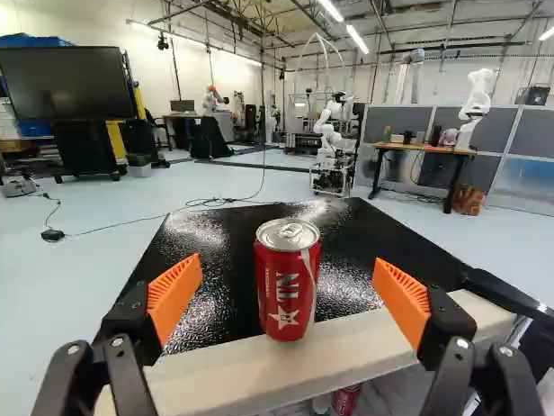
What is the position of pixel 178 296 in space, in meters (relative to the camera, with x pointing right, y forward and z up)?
(-0.064, 0.142, -0.058)

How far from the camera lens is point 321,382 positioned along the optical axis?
6.74 inches

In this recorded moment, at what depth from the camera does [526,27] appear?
5226 mm

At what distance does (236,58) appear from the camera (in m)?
7.539

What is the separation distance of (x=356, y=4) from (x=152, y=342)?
8497 millimetres

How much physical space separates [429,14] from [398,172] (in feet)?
21.266

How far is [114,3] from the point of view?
4.752 metres

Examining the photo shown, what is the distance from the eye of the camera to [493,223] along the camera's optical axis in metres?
2.211

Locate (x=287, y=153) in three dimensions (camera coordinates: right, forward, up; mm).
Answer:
(319, 6323, 1569)

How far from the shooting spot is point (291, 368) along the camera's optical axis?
0.577 feet

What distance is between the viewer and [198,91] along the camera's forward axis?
6887 millimetres

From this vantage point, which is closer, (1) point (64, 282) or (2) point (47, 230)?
(1) point (64, 282)

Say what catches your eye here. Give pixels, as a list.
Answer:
- red soda can (289, 290)

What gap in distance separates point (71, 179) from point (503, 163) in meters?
6.265

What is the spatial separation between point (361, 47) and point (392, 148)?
5193 mm

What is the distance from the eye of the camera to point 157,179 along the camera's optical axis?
3.659 m

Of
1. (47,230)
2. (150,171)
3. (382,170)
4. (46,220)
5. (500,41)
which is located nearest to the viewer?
(47,230)

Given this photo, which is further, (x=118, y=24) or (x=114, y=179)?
(x=118, y=24)
